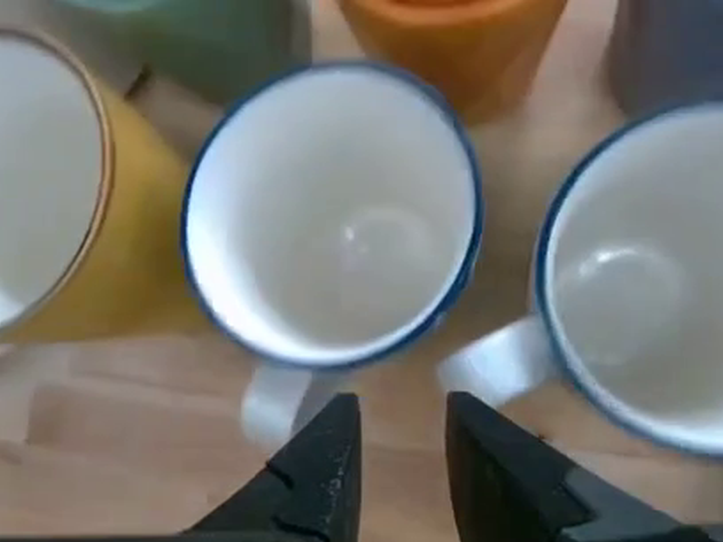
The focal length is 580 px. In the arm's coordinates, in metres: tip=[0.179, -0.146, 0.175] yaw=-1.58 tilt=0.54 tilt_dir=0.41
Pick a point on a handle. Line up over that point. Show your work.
Handle: pixel (504, 363)
Spot straight below the gripper: (458, 403)
Gap right in the image ≈ 0.020 m
Gap up in the image ≈ 0.012 m
Image right, in the arm's axes = (cos(yaw), sin(yaw)) = (cos(-1.58), sin(-1.58)) = (-0.009, -1.000)
Image up, in the arm's axes = (-sin(yaw), cos(yaw)) = (1.000, -0.009)
Move = gap right × image right + gap up × image up = 0.020 × (-0.009, -1.000) + 0.012 × (1.000, -0.009) = (0.012, -0.020) m
Target = tip + move = (0.179, -0.146) + (0.012, -0.020) = (0.191, -0.166) m
Length of the move = √(0.012² + (-0.020)²) = 0.023 m
Lined up already (within 0.02 m)? 0.023 ≥ 0.02, so no
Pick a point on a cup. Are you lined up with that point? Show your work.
Cup: pixel (334, 201)
Spot straight below the gripper: (458, 403)
Gap right in the image ≈ -0.042 m
Gap up in the image ≈ 0.079 m
Image right, in the arm's axes = (cos(yaw), sin(yaw)) = (cos(-1.58), sin(-1.58)) = (-0.009, -1.000)
Image up, in the arm's axes = (-sin(yaw), cos(yaw)) = (1.000, -0.009)
Move = gap right × image right + gap up × image up = -0.042 × (-0.009, -1.000) + 0.079 × (1.000, -0.009) = (0.079, 0.041) m
Target = tip + move = (0.179, -0.146) + (0.079, 0.041) = (0.258, -0.105) m
Length of the move = √(0.079² + 0.041²) = 0.089 m
Lined up (within 0.02 m)? 0.089 ≥ 0.02, so no
